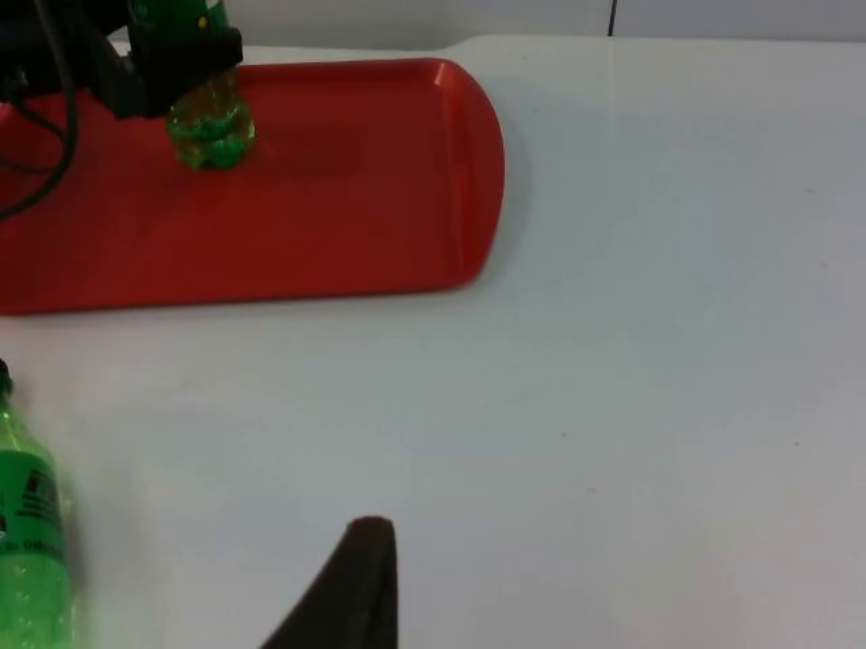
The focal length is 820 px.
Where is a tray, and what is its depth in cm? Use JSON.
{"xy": [326, 218], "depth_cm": 57.7}
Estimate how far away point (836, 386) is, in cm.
47.6
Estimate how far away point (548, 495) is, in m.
0.436
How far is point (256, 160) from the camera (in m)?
0.621
